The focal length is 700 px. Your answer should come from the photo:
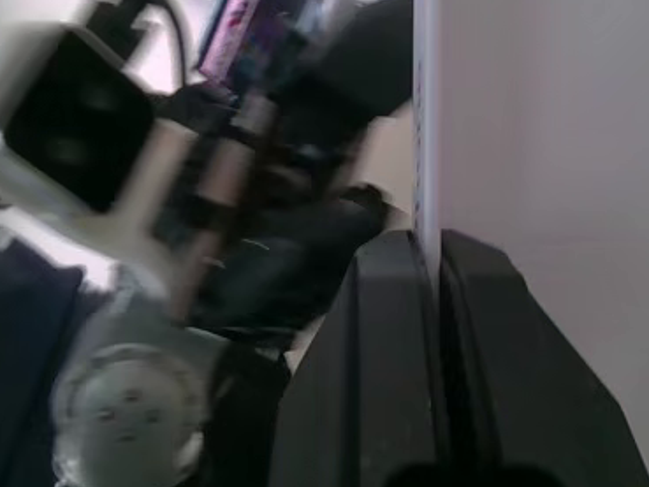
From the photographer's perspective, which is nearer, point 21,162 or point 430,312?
point 430,312

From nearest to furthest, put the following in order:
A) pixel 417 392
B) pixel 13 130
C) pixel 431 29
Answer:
pixel 417 392 < pixel 431 29 < pixel 13 130

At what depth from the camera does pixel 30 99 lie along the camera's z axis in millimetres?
166

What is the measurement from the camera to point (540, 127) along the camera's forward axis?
11.2 cm

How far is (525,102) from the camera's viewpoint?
0.367ft

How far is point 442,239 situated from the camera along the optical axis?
87 mm

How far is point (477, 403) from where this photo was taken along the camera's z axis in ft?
0.22

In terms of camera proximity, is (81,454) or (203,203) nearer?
(203,203)

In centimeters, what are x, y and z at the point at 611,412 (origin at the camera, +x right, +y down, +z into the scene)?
(2.7, 1.6, 6.6)

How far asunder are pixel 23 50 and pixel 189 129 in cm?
4.4

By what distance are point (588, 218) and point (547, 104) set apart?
0.02 m

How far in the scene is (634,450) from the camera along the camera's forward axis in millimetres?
63

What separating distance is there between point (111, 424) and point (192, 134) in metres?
0.13

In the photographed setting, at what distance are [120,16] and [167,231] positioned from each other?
0.216 ft

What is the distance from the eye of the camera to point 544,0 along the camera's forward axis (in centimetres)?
11.4

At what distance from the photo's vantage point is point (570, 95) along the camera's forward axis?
0.11m

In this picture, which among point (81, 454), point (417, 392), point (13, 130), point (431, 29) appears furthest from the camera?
point (81, 454)

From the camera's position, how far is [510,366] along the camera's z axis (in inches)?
2.69

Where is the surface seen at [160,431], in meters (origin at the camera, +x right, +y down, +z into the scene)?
(-0.061, 0.071, 0.270)

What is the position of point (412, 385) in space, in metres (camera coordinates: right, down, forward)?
(0.008, 0.013, 0.066)

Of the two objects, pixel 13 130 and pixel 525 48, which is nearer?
pixel 525 48

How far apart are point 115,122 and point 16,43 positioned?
29mm
